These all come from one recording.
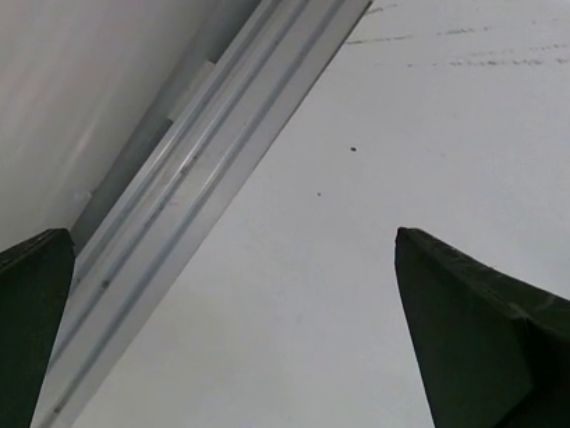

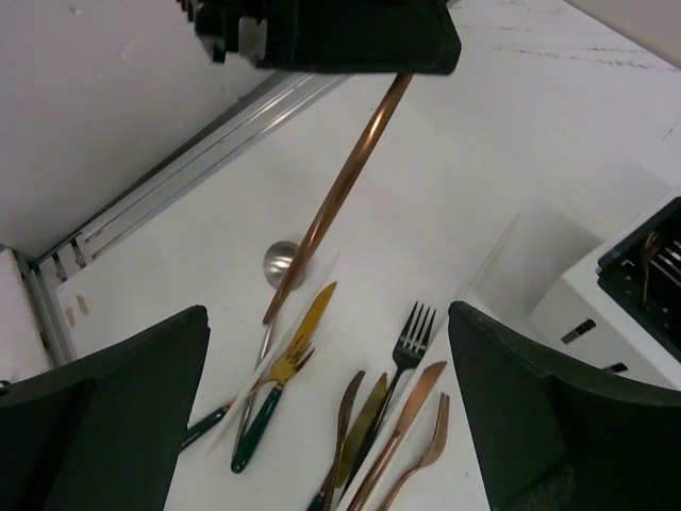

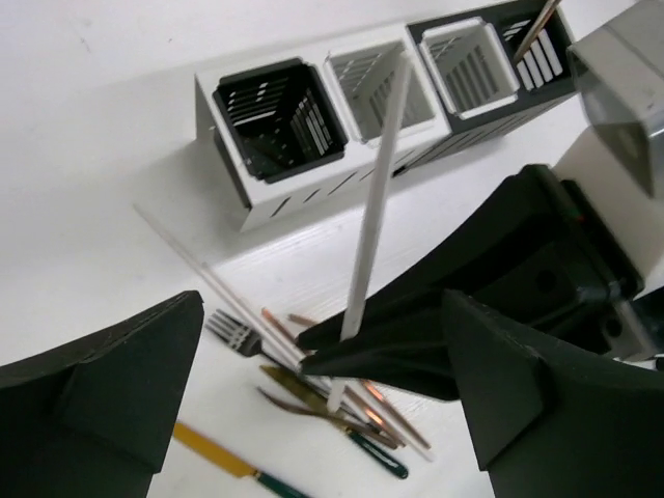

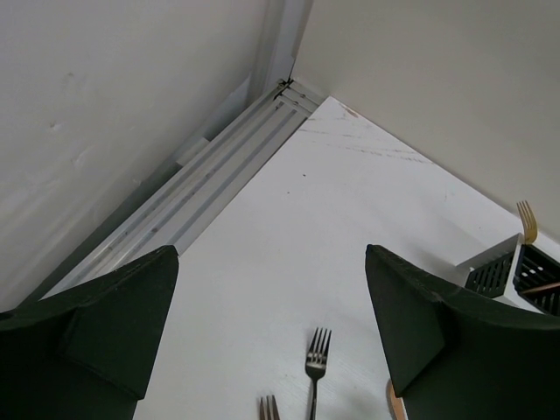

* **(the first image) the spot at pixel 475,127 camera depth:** 452 millimetres
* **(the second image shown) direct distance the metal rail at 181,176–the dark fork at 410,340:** 360 millimetres
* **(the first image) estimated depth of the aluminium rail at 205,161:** 495 millimetres
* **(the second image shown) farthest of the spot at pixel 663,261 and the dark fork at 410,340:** the dark fork at 410,340
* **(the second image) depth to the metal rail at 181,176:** 540 millimetres
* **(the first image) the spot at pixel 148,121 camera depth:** 571 millimetres
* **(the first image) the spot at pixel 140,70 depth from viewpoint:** 510 millimetres
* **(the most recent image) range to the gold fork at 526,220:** 426 millimetres
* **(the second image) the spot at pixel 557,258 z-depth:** 386 millimetres
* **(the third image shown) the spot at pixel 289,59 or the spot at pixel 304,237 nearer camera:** the spot at pixel 289,59
